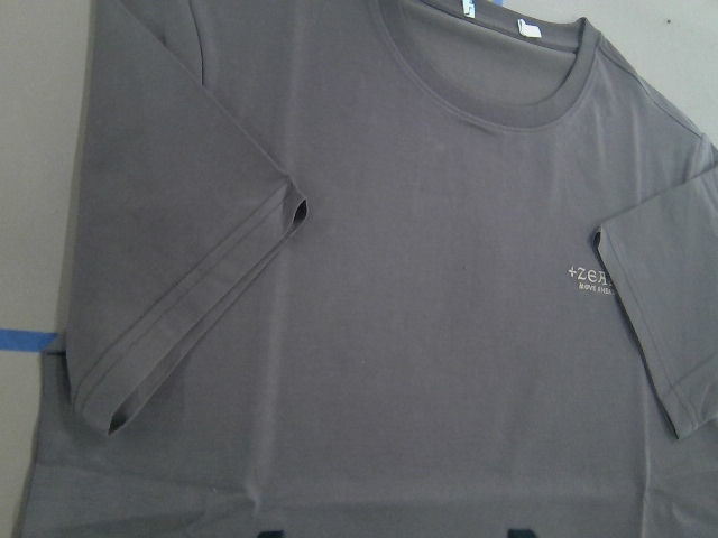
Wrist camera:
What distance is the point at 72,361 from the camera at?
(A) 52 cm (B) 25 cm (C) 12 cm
B

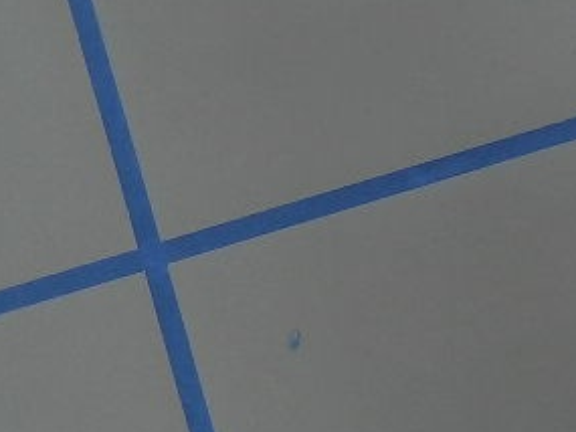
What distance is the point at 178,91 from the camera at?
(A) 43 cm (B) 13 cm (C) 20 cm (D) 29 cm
A

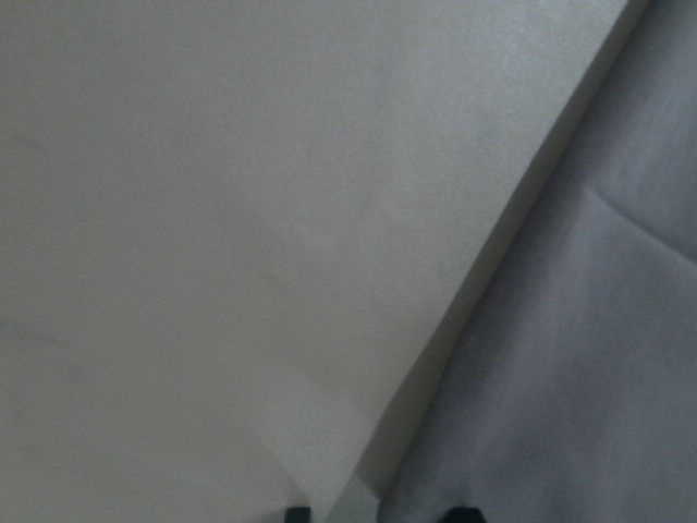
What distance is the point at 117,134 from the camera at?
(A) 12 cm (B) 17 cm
A

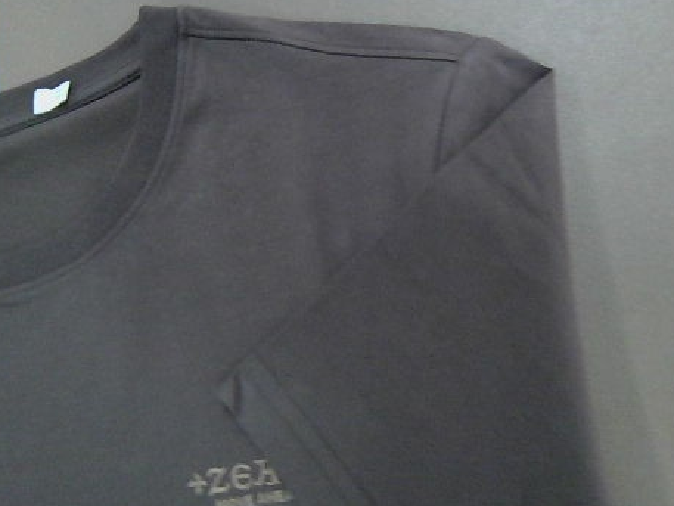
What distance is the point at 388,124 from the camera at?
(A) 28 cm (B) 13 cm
A

